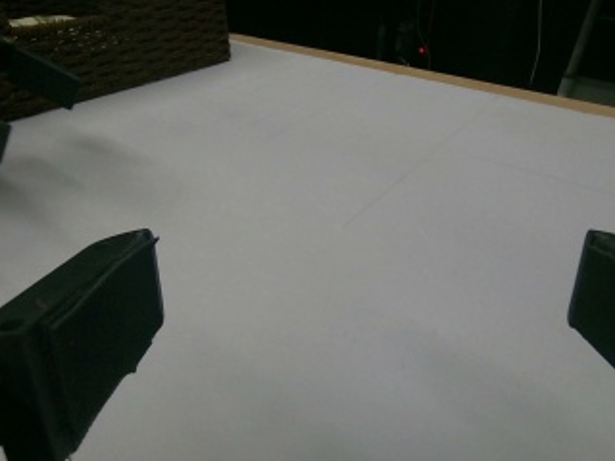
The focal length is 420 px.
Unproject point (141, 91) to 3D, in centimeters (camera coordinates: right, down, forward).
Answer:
(-17.1, -14.5, 44.1)

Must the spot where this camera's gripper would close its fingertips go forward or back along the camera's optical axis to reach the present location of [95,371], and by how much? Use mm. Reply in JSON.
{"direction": "back", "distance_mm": 42}

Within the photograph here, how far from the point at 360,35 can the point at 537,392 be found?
5.263 feet

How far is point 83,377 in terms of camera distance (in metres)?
0.066

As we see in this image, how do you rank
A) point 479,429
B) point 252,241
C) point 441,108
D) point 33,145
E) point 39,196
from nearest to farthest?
point 479,429 < point 252,241 < point 39,196 < point 33,145 < point 441,108

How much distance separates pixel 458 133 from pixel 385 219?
0.484 ft

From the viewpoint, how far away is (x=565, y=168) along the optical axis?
0.957 feet

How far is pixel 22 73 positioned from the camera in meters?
0.287

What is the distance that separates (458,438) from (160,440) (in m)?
0.102

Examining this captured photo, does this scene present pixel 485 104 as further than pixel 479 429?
Yes

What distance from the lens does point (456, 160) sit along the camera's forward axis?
1.000 ft

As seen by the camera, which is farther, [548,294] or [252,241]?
[252,241]

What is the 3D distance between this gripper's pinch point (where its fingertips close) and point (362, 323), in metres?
0.081

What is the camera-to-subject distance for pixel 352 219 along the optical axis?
0.811 feet

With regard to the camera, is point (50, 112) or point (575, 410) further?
point (50, 112)

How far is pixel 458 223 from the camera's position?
0.794 ft

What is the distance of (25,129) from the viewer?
0.365 metres

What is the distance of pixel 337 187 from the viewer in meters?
0.279

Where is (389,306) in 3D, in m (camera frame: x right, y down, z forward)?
(0.038, 0.035, 0.191)

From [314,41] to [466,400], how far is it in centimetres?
151.1

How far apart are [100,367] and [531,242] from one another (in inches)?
8.77

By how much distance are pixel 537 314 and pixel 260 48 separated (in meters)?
0.516

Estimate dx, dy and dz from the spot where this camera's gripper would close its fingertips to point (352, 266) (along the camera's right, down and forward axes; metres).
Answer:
(0.009, 0.012, 0.103)

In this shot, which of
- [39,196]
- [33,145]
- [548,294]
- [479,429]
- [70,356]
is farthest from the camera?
[33,145]

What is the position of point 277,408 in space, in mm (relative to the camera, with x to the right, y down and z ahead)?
(-11, 65, 153)

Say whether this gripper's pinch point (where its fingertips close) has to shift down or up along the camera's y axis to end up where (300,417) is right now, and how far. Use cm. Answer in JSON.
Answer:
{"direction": "down", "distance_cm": 6.1}

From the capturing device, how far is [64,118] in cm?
38.5
